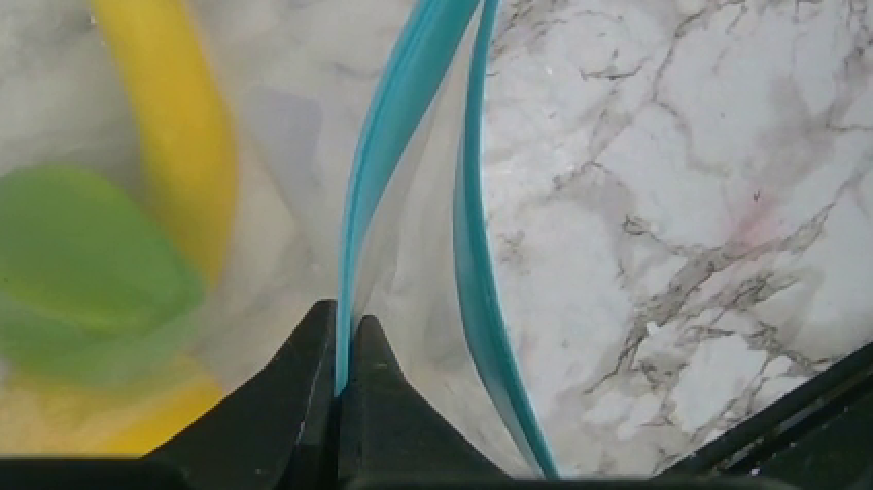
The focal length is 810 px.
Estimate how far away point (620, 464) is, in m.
0.389
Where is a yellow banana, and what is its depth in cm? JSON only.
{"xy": [138, 11], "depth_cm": 28.6}
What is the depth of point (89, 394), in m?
0.305
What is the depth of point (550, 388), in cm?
37.0
